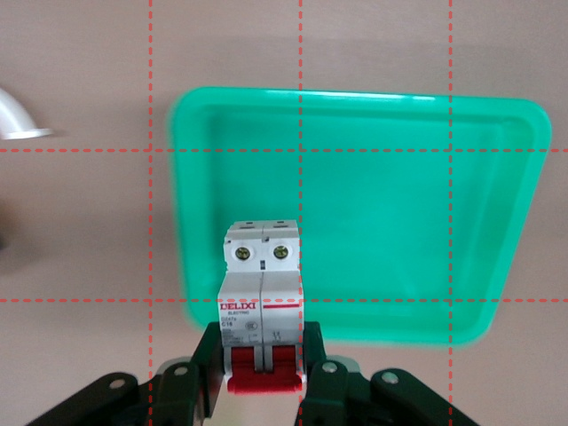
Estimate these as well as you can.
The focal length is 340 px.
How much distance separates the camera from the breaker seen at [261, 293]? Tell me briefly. Around 0.148 m.
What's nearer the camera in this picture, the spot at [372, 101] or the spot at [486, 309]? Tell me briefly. The spot at [372, 101] is closest.
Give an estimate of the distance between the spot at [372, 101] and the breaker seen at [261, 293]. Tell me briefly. approx 0.210 m
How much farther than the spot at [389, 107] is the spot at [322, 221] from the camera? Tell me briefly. It's 0.065 m farther away.
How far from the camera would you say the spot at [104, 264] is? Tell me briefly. It's 0.392 m away.
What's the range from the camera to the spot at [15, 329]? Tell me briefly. I'd say 0.433 m.
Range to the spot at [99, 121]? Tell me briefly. Its depth is about 0.330 m.
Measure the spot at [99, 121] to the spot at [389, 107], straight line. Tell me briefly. Just about 0.271 m.
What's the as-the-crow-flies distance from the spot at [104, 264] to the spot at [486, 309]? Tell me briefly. ~0.424 m
